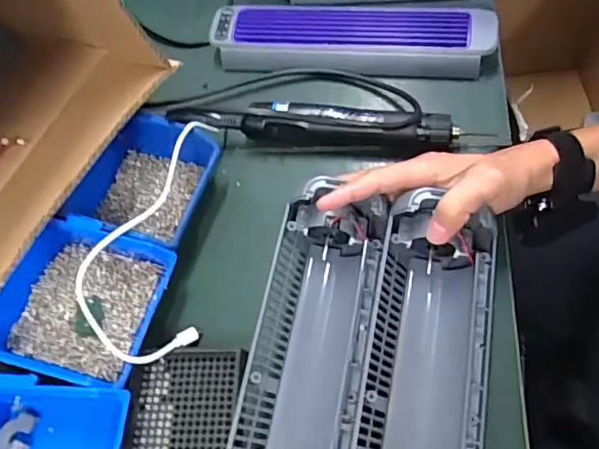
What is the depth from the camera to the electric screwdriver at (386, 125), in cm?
52.4
